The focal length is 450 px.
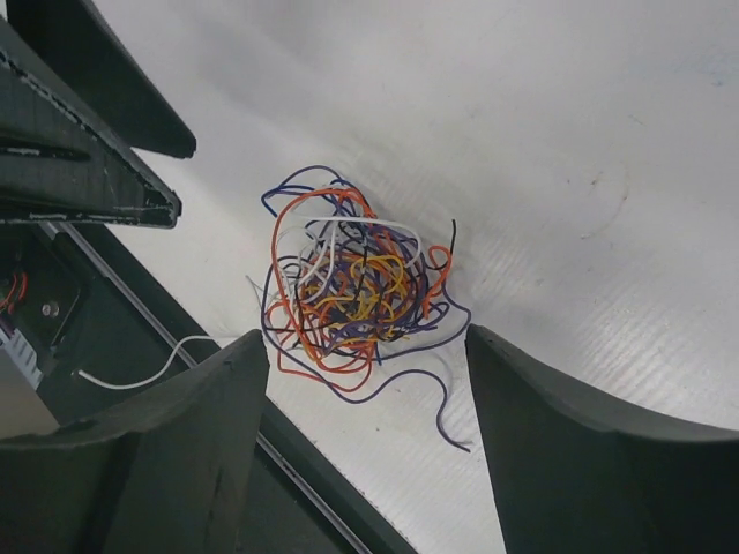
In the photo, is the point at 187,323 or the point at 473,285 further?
the point at 187,323

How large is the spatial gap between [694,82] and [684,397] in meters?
0.156

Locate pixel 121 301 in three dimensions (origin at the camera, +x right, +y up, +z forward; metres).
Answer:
(-0.202, -0.015, 0.362)

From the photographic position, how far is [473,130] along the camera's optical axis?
259mm

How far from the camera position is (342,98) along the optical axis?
29.0cm

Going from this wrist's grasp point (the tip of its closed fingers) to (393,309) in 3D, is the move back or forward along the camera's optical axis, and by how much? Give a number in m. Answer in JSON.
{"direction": "forward", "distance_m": 0.095}

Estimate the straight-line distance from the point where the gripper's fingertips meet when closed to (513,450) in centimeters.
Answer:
6.1

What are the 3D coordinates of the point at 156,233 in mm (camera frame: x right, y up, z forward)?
(-167, 39, 349)

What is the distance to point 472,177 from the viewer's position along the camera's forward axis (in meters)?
0.259

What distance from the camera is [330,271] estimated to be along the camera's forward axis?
0.794 feet

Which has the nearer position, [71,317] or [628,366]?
[628,366]

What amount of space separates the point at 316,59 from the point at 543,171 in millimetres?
165

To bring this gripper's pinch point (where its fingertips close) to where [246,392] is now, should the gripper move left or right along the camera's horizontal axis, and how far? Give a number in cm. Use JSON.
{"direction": "left", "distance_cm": 3.2}

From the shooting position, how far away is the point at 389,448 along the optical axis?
278 millimetres

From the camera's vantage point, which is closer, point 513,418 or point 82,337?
point 513,418

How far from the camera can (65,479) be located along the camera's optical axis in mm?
51

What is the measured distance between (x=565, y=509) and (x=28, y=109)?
177mm

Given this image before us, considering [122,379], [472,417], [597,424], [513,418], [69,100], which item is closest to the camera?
[597,424]

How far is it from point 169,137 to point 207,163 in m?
0.108

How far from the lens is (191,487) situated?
0.086m

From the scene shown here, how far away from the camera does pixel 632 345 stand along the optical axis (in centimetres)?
22.9

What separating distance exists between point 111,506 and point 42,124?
133 mm

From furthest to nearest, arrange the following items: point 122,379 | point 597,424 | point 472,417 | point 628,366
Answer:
point 122,379 → point 472,417 → point 628,366 → point 597,424

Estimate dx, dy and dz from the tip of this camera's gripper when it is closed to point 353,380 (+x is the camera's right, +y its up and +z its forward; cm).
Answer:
(-0.9, -4.4, 13.7)

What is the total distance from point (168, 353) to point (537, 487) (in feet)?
1.043

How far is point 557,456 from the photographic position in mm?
79

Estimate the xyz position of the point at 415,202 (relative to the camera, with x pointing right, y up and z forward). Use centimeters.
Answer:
(2.7, 4.9, 27.2)
